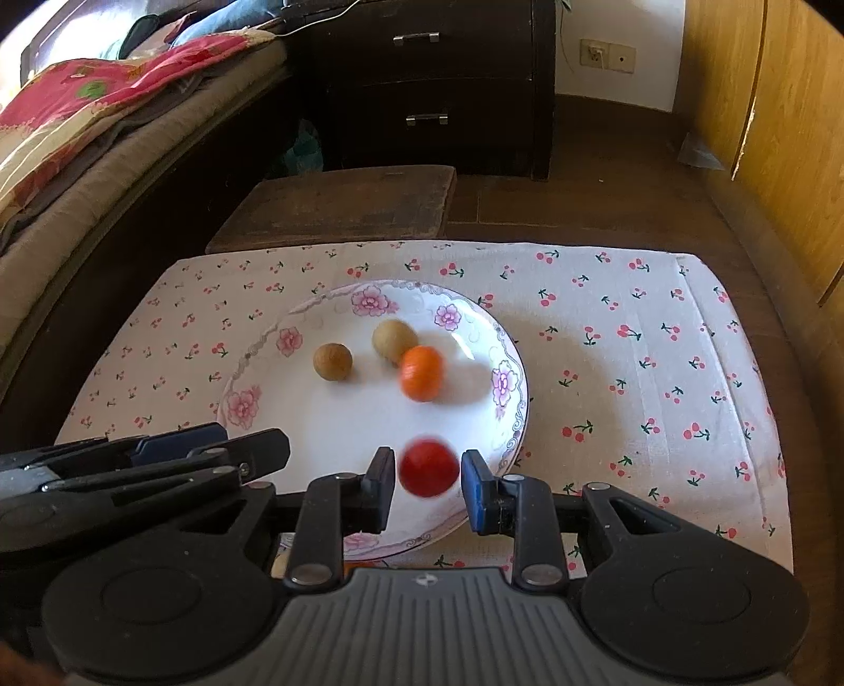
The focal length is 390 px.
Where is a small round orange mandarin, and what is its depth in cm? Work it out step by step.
Position in the image: (421, 373)
Opposite edges: (422, 345), (422, 402)
Apparent size = 402 - 345 = 57 px
Physical size ≈ 3.3 cm
Depth = focal length × physical size / apparent size = 390 × 3.3 / 57 = 22.6 cm
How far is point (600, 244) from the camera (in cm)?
70.5
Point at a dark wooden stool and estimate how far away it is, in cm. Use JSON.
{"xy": [343, 203], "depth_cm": 40.4}
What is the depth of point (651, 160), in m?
0.90
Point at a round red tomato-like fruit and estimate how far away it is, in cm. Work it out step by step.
Position in the image: (427, 468)
Opposite edges: (429, 438), (429, 498)
Apparent size = 498 - 438 = 60 px
Physical size ≈ 2.2 cm
Depth = focal length × physical size / apparent size = 390 × 2.2 / 60 = 14.3 cm
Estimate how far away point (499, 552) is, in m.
0.19
